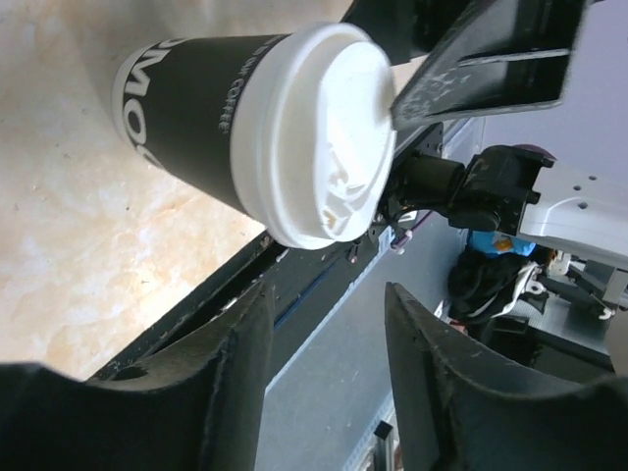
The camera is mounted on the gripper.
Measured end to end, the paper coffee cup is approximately 116 millimetres.
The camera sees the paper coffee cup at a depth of 143 millimetres.
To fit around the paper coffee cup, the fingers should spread 74 millimetres.
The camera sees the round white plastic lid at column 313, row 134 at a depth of 142 millimetres.
